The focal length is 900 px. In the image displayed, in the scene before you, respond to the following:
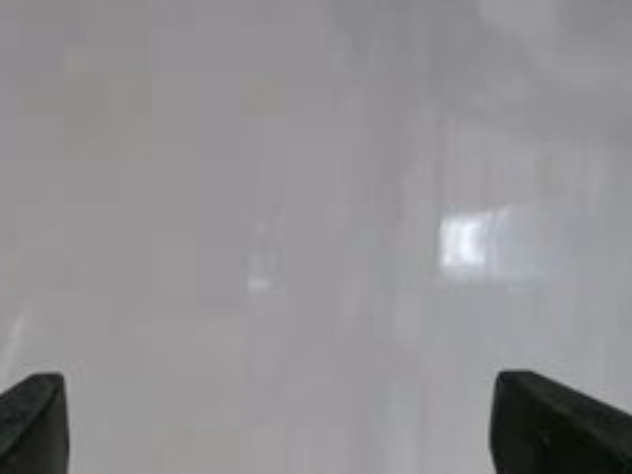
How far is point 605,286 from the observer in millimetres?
335

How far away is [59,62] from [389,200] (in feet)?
0.754

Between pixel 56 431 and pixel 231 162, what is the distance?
327mm

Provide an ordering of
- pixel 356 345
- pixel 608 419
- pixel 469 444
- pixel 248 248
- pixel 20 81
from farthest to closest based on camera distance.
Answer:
pixel 20 81 → pixel 248 248 → pixel 356 345 → pixel 469 444 → pixel 608 419

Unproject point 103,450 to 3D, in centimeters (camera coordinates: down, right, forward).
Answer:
(8.8, -8.7, 35.8)

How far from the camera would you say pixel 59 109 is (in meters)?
0.481

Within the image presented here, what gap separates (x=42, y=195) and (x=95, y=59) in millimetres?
90

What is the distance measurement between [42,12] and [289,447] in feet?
1.088

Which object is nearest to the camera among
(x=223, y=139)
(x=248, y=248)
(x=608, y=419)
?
(x=608, y=419)

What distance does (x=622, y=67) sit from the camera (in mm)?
384

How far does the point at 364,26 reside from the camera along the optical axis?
0.443 meters

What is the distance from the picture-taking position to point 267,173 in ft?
1.350

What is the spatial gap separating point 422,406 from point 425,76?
0.517ft

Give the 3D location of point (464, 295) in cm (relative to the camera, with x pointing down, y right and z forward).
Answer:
(2.2, 5.5, 34.9)

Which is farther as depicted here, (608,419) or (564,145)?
(564,145)

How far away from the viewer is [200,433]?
0.349 m

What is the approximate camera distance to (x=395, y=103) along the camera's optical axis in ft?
1.347

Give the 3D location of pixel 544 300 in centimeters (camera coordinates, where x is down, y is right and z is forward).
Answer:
(2.3, 8.2, 33.9)

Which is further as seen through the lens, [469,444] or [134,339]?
[134,339]

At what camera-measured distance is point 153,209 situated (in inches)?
16.57

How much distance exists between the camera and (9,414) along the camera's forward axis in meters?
0.088

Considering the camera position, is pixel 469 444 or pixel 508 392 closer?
pixel 508 392

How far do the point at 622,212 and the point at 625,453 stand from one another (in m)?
0.279
